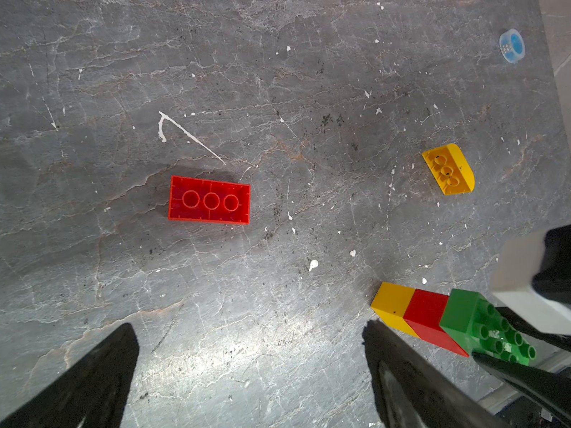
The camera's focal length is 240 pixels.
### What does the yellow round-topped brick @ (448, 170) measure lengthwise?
0.065 m.

